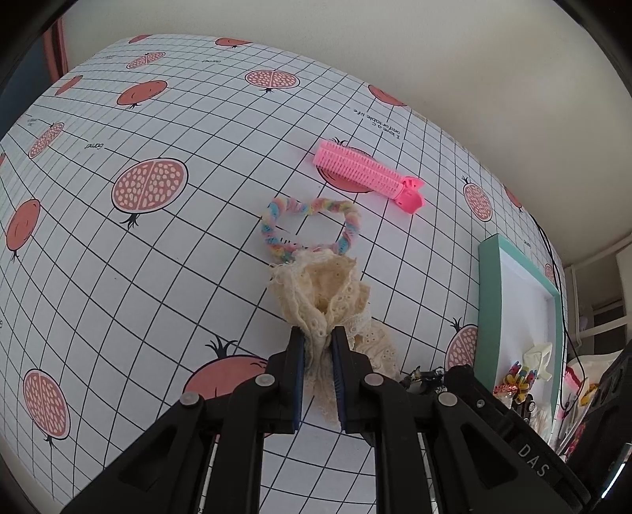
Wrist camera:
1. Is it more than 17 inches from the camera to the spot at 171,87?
no
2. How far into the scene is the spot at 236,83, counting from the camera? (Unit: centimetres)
22.1
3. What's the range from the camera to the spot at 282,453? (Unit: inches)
4.9
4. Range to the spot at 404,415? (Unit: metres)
0.059
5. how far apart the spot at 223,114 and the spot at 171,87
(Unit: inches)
4.3
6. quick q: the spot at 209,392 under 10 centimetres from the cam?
no
